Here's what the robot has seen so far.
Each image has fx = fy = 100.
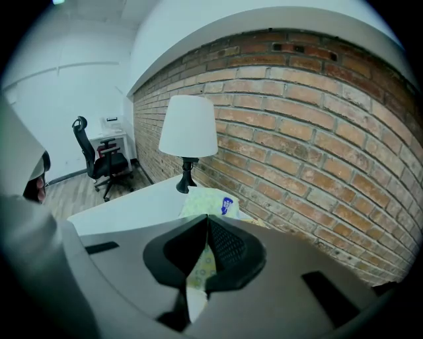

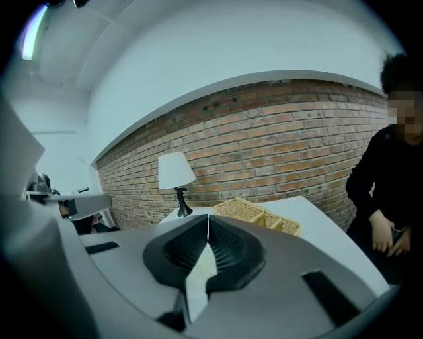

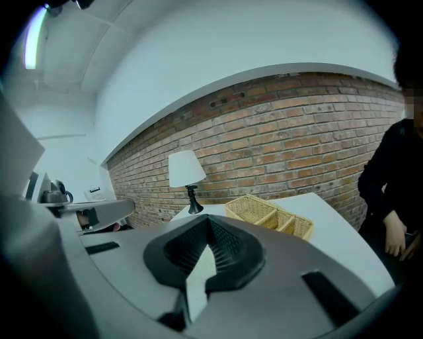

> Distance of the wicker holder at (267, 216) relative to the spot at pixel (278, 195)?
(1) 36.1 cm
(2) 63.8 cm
(1) 36.1 cm
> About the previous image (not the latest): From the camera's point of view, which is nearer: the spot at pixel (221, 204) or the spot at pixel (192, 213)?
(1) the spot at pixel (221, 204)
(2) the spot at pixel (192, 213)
(1) the spot at pixel (221, 204)
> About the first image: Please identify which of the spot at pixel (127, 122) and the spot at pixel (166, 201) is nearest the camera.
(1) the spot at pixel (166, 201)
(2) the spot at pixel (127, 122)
(1) the spot at pixel (166, 201)
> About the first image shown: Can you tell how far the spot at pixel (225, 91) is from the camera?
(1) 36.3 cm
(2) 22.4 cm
(1) 36.3 cm
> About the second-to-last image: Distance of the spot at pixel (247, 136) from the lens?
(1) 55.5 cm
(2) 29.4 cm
(1) 55.5 cm
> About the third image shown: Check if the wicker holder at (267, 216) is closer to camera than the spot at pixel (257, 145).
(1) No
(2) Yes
(2) Yes
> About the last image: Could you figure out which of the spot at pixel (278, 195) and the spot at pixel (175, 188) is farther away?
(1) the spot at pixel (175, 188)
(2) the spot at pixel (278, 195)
(1) the spot at pixel (175, 188)
